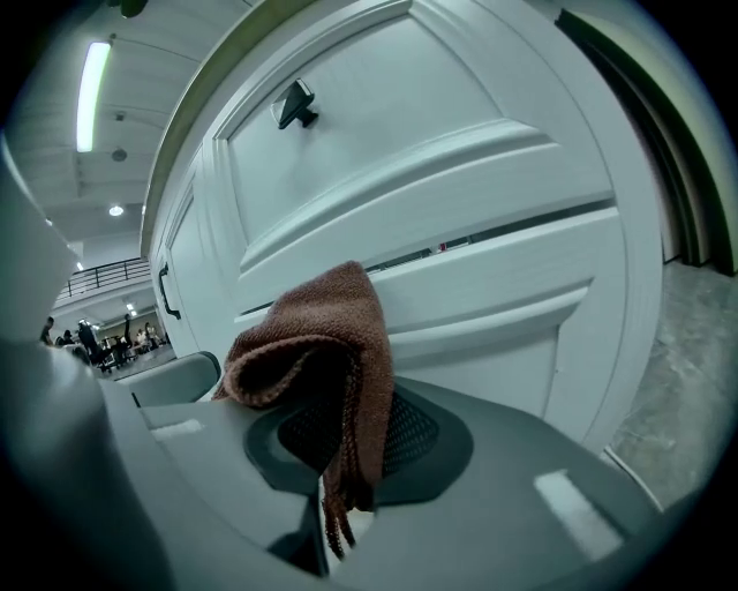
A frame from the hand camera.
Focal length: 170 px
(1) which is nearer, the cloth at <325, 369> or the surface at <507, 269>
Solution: the surface at <507, 269>
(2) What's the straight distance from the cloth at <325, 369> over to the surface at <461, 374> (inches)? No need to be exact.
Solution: 3 in
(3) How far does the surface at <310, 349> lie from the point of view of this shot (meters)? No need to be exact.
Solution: 0.08 m
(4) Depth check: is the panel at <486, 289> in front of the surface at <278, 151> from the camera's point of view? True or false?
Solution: true
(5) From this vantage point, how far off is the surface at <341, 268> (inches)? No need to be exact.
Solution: 4 in
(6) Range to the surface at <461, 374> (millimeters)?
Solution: 88 mm
